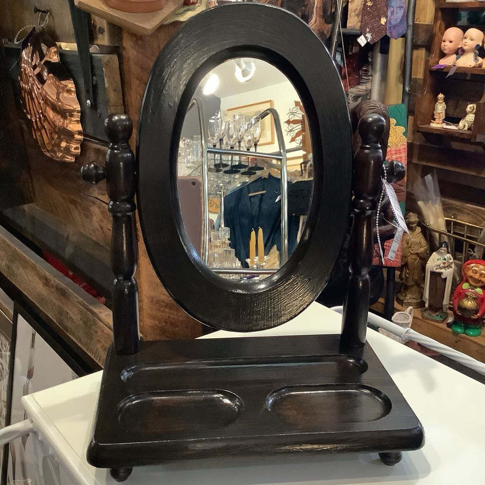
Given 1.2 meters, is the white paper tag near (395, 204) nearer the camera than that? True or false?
true

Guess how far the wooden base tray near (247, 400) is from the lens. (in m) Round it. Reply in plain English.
About 0.73 meters from the camera.

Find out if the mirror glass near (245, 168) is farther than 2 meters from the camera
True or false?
false

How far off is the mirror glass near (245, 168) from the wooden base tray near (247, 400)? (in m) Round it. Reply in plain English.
I get 0.25 meters.

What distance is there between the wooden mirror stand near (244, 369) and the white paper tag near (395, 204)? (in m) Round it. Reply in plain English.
0.24 meters

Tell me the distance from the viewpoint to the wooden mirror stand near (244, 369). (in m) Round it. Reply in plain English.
Its depth is about 0.78 meters.

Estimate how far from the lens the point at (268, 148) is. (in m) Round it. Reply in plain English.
Approximately 0.82 meters.

